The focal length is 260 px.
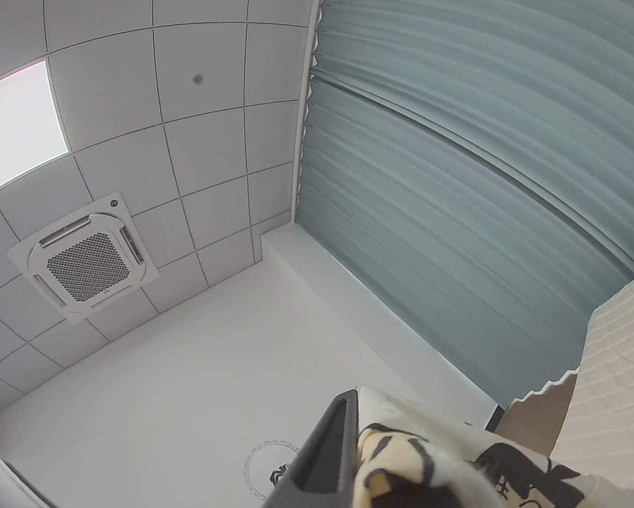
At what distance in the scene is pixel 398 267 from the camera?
6.902ft

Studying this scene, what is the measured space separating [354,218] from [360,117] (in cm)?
86.5

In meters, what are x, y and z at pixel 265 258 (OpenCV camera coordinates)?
(-0.599, 0.051, 3.036)

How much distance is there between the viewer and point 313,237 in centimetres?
293.6

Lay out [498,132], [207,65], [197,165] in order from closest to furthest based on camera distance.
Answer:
[498,132] → [207,65] → [197,165]

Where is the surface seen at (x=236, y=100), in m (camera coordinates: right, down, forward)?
(-0.631, -1.141, 1.766)

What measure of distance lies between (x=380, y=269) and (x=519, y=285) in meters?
1.184

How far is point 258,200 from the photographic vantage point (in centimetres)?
258.6

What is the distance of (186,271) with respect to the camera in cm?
248.7

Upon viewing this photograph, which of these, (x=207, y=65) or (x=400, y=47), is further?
(x=207, y=65)

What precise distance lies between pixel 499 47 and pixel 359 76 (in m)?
0.954

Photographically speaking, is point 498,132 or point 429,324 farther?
point 429,324

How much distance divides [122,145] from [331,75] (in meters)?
1.564

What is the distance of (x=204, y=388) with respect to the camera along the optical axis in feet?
6.845

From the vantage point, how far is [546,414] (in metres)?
1.159

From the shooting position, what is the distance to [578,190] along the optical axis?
2.791ft

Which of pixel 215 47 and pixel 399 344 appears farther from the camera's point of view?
pixel 399 344

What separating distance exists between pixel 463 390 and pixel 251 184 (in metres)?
2.691

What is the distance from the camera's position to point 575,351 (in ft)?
3.665

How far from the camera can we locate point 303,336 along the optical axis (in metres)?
2.499

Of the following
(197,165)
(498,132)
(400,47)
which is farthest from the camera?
(197,165)

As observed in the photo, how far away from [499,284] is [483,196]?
0.597m

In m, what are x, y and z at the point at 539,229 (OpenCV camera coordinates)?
(1.202, -0.140, 1.098)
